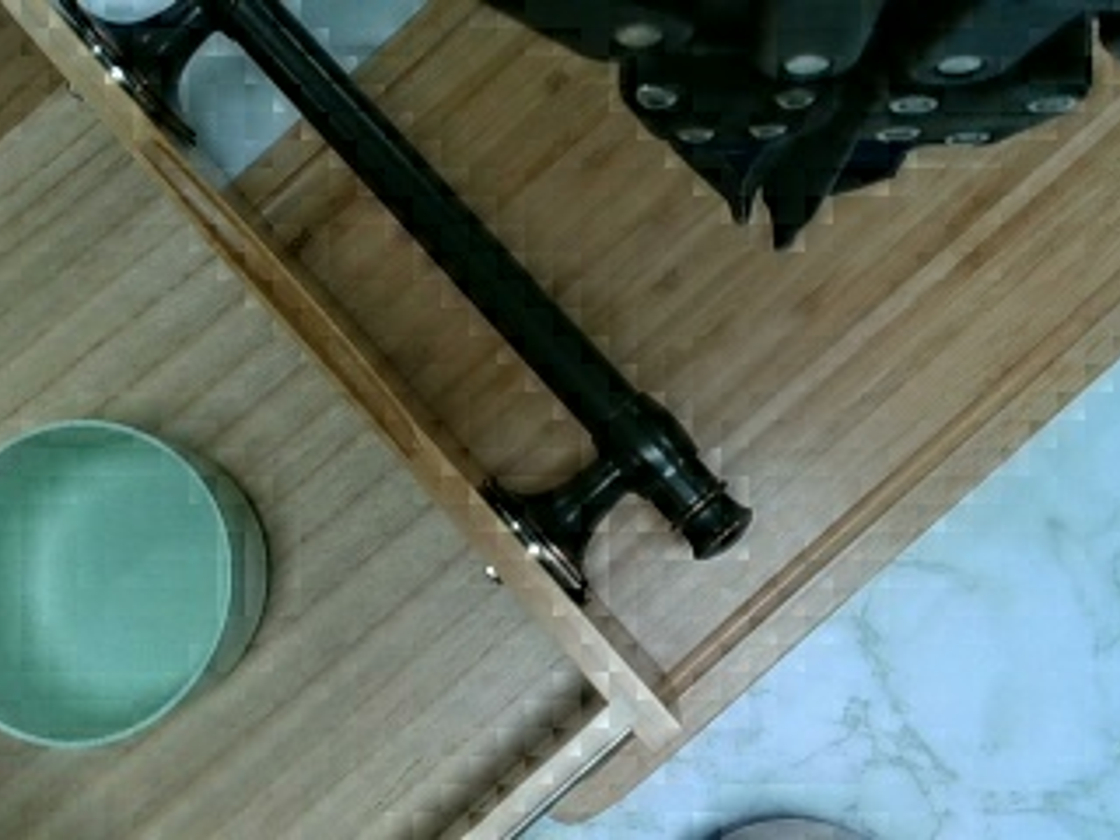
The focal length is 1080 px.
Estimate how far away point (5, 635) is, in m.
0.400
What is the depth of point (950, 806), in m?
0.416
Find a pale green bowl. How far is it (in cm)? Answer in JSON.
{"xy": [85, 579], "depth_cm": 41.5}
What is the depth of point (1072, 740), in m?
0.415
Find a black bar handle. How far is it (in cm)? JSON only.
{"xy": [481, 278], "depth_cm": 36.7}
